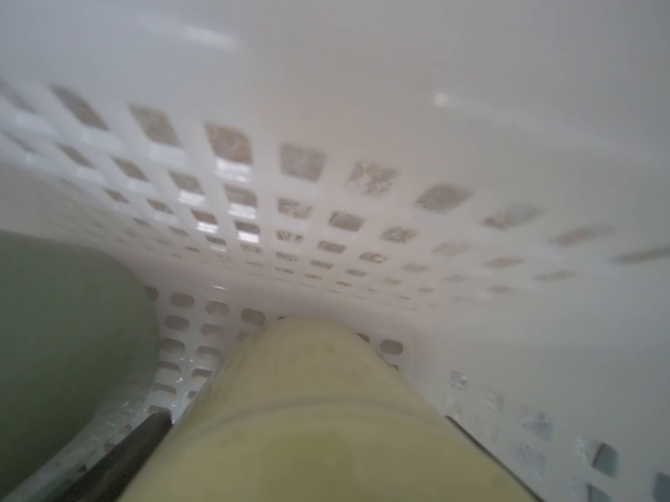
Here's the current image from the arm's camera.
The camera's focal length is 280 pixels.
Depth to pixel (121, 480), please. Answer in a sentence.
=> The camera is 0.057 metres from pixel (121, 480).
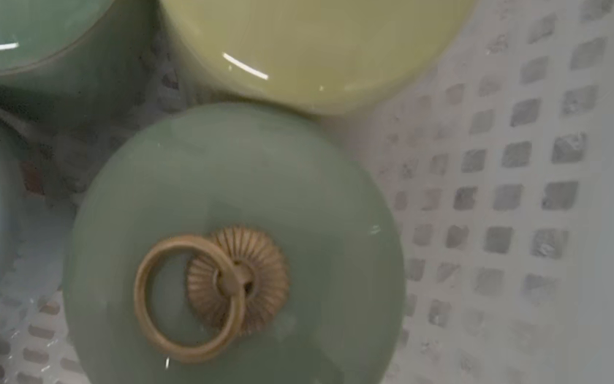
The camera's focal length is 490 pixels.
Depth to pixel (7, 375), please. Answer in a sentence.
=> The camera is 0.178 metres from pixel (7, 375).
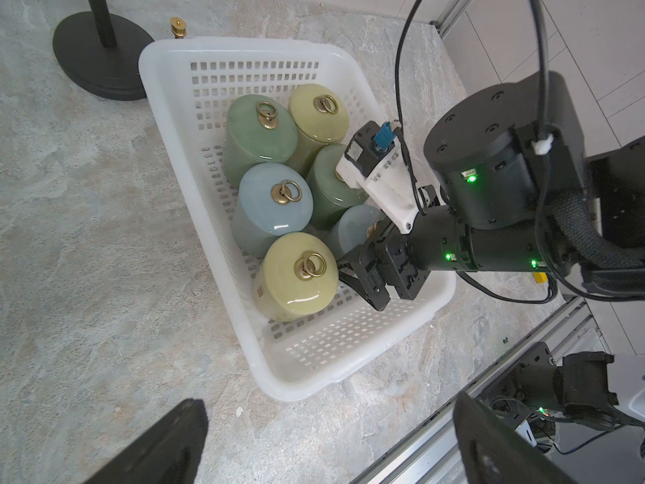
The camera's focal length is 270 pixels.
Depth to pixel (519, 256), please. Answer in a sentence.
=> The camera is 0.179 metres from pixel (519, 256).
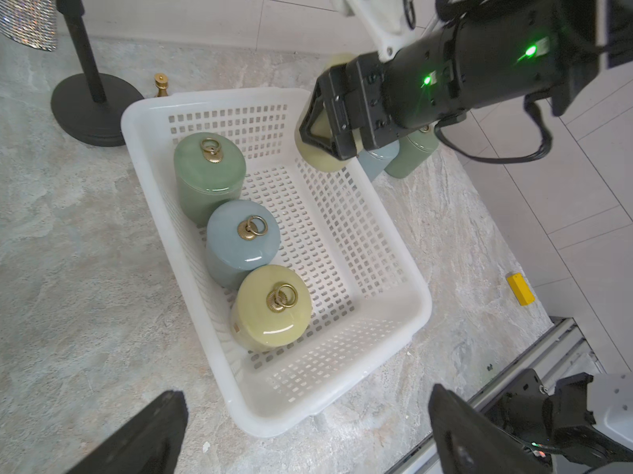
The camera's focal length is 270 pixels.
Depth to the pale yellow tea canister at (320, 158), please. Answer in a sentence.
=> The camera is 0.300 metres from the pale yellow tea canister at (320, 158).
